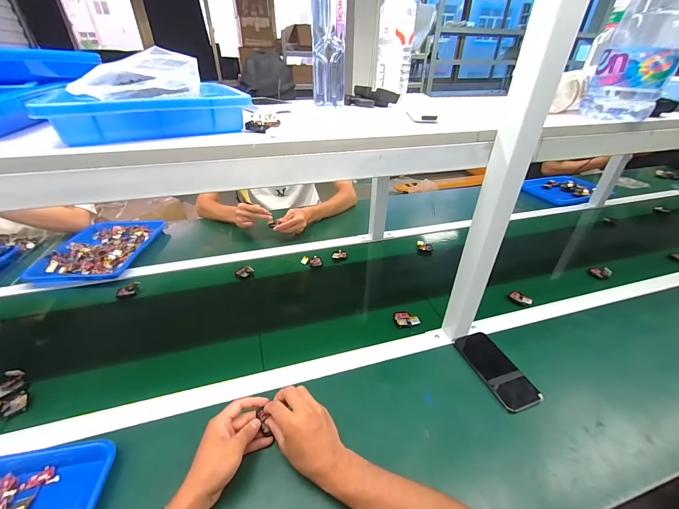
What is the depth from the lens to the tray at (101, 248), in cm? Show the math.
Opposite edges: (19, 278), (166, 224)
Physical size across the line of sight ≈ 47.8 cm
Size in the image = √((166 − 19)² + (278 − 224)²) = 157 px
Focal length ≈ 300 px
Depth = focal length × physical size / size in the image = 300 × 47.8 / 157 = 91.3 cm
